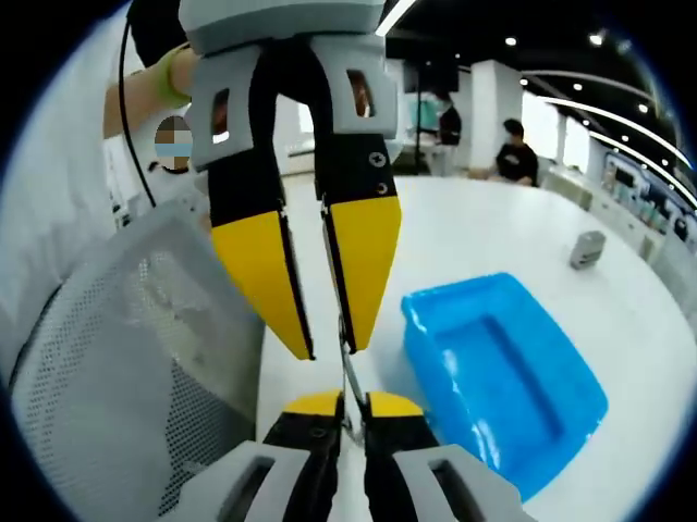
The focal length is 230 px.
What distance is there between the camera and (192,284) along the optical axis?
0.585 feet

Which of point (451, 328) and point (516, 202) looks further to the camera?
point (516, 202)

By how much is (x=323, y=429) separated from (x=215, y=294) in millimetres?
186

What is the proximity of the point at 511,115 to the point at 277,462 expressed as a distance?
4208 mm

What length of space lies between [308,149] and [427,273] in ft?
1.955

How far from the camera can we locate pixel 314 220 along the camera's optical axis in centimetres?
42.6

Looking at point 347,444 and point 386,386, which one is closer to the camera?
point 347,444

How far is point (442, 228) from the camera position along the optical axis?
1.246 ft

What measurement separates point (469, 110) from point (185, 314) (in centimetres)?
471.4

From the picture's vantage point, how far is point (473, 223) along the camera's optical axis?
399mm

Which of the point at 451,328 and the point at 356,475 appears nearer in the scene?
the point at 356,475

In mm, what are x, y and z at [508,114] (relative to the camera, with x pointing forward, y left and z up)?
(2262, -2397, 2495)

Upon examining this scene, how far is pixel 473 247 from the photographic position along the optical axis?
1.079ft

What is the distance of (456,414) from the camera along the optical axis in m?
0.109

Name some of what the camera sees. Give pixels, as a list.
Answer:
- thin tweezers (349, 380)

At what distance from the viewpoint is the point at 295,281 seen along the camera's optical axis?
64 mm

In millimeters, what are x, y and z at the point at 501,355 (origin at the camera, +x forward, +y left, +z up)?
(174, -139, -73)

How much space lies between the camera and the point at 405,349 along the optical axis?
19.3cm
